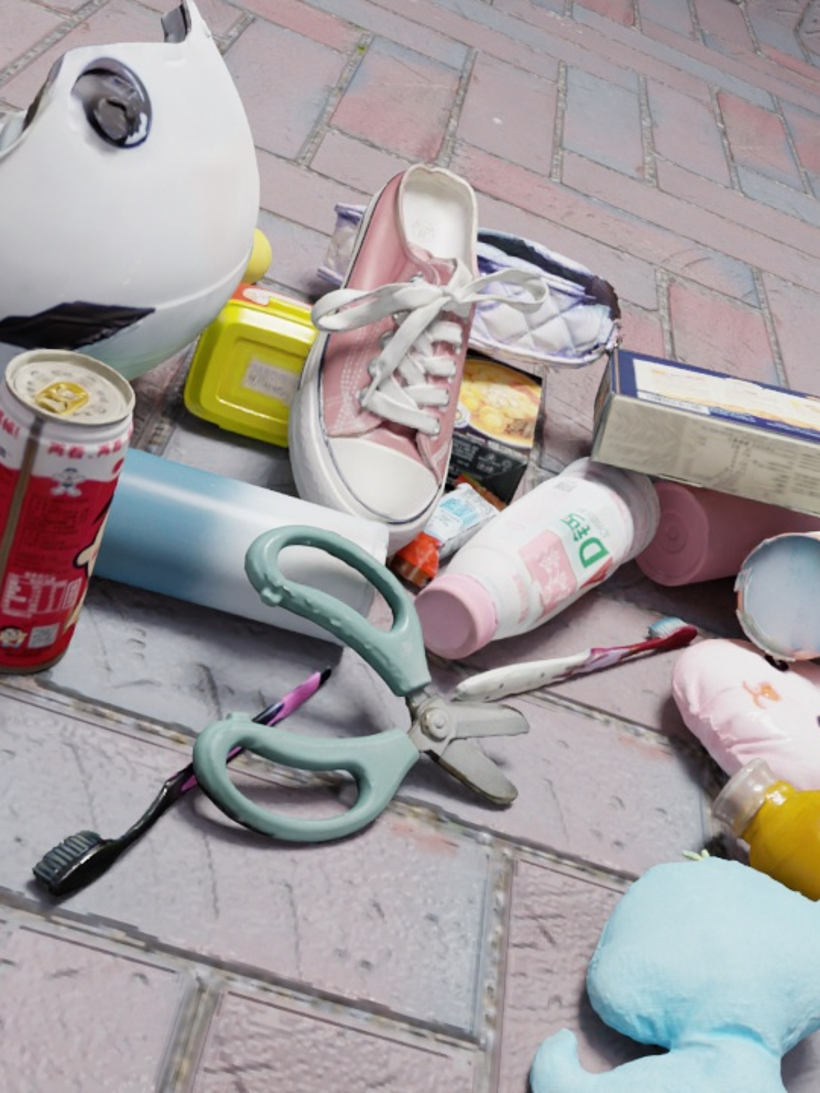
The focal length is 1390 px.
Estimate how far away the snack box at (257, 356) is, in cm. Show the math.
Edge pixels: (269, 290), (230, 432)
Physical span across the view ≈ 8.6 cm
Span in the image = √((269 - 230)² + (432 - 290)²) = 147 px
Depth = focal length × physical span / span in the image = 1390 × 8.6 / 147 = 81.3 cm
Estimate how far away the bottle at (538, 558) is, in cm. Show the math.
Edge pixels: (425, 643), (649, 478)
Physical span across the view ≈ 15.3 cm
Span in the image = √((649 - 425)² + (643 - 478)²) = 278 px
Depth = focal length × physical span / span in the image = 1390 × 15.3 / 278 = 76.5 cm
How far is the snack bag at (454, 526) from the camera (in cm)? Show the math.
Edge pixels: (485, 488), (398, 577)
Physical span across the view ≈ 7.0 cm
Span in the image = √((485 - 398)² + (577 - 488)²) = 124 px
Depth = focal length × physical span / span in the image = 1390 × 7.0 / 124 = 78.5 cm
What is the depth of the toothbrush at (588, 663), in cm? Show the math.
Edge pixels: (452, 697), (693, 627)
Physical span across the view ≈ 13.6 cm
Span in the image = √((693 - 452)² + (697 - 627)²) = 251 px
Depth = focal length × physical span / span in the image = 1390 × 13.6 / 251 = 75.3 cm
